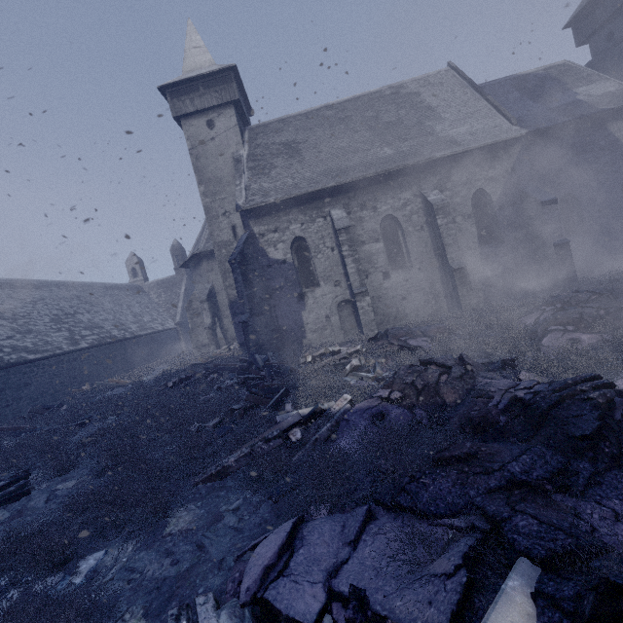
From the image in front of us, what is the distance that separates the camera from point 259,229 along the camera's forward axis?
14875 millimetres

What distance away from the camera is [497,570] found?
6.82 ft

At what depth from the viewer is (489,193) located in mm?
14344

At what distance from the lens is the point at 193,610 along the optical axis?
272 centimetres

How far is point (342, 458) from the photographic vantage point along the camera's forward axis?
389cm

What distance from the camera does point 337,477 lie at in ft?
11.8

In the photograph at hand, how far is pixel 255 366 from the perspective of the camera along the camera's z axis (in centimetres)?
1188

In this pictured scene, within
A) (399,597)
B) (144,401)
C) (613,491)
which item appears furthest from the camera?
(144,401)

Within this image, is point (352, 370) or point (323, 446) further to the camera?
point (352, 370)

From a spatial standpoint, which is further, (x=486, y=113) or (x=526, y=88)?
(x=526, y=88)

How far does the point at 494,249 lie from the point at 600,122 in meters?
7.51

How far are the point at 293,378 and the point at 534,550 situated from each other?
681cm

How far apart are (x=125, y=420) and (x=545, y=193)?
1809 centimetres

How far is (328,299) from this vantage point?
14.9 m

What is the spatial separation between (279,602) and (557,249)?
15.8 meters

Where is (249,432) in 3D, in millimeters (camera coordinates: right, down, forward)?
(-1126, 2208, 5676)

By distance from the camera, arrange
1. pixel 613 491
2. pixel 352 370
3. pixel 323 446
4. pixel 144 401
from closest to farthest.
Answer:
pixel 613 491, pixel 323 446, pixel 352 370, pixel 144 401

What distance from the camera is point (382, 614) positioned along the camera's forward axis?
2.09m

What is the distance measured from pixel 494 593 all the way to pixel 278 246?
1410cm

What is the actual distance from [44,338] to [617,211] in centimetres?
3062

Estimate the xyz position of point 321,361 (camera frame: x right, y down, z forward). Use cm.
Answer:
(34, 166, 1030)

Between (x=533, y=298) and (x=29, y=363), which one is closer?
(x=533, y=298)

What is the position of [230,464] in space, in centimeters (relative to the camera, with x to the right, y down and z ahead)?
(-126, 237, 482)
